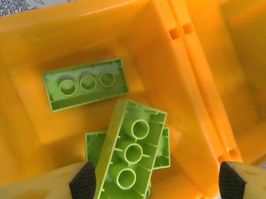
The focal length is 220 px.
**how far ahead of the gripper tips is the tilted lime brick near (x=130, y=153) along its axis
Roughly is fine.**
5cm

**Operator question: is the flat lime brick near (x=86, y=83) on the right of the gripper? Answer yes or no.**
no

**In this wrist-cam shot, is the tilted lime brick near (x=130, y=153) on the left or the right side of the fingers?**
left

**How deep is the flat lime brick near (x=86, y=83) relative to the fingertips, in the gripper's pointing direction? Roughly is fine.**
9cm

